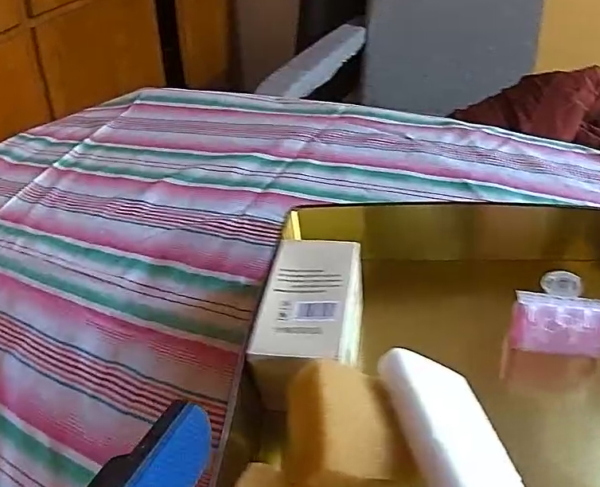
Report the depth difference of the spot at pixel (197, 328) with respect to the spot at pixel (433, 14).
-59.9 centimeters.
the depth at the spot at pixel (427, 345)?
30.1 centimeters.
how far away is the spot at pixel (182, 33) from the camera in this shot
115.4 centimeters.
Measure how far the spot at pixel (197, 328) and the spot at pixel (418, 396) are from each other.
18.2 centimeters.
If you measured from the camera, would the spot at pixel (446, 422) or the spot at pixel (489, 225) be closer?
The spot at pixel (446, 422).
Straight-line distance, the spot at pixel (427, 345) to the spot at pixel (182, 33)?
111.6 centimeters.
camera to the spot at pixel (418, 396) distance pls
21.4 centimeters.
